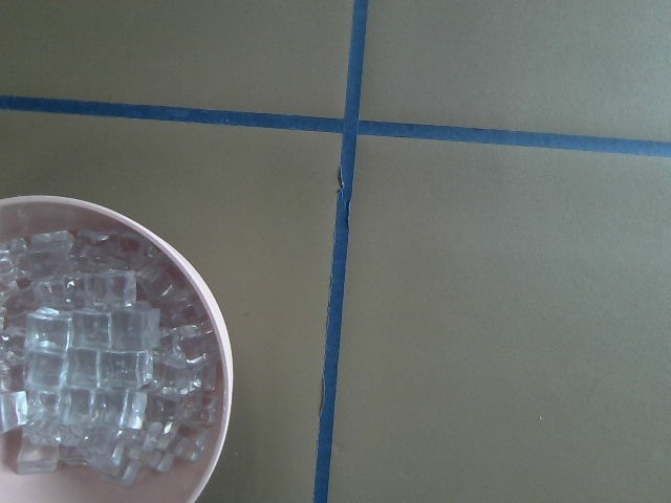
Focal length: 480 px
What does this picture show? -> A pale pink bowl of clear cubes sits on a brownish-grey surface marked with crossing strips of blue tape.
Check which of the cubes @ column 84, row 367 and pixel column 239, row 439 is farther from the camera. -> Pixel column 239, row 439.
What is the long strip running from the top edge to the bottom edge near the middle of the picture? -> Blue tape
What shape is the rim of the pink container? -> Round
